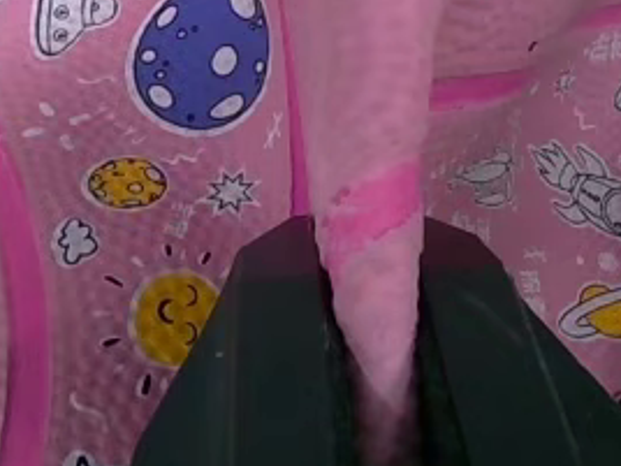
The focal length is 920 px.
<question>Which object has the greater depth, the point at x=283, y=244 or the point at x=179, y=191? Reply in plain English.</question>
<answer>That would be the point at x=179, y=191.</answer>
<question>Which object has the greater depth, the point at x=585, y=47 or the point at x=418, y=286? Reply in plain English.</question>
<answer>That would be the point at x=585, y=47.</answer>
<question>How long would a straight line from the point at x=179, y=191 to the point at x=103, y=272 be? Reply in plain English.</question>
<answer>0.6 in</answer>
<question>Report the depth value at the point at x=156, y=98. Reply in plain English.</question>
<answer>Maybe 4.6 in.</answer>
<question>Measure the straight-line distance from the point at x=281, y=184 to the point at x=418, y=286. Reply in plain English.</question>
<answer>Around 1.8 in.</answer>
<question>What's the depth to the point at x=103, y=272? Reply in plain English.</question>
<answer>4.3 in or so.</answer>
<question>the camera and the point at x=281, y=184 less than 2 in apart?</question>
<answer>no</answer>
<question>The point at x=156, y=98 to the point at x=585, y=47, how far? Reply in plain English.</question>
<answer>They're about 2.4 in apart.</answer>
